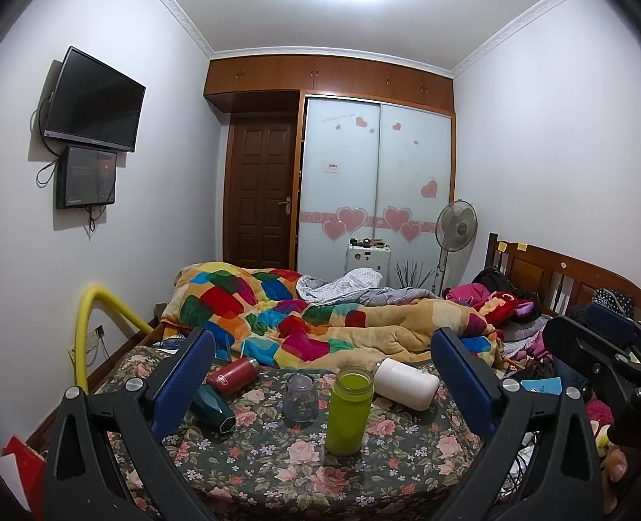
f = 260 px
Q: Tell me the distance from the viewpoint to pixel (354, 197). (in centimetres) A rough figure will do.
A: Estimated at 234 centimetres.
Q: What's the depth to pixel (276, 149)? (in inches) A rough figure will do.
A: Approximately 110 inches.
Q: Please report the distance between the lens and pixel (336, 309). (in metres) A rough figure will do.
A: Pixel (336, 309) sits about 1.07 metres away.
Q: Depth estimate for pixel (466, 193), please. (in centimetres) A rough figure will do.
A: Approximately 207 centimetres.
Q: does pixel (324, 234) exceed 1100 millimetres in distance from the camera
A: Yes
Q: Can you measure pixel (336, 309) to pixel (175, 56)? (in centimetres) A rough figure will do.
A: Looks like 222 centimetres.
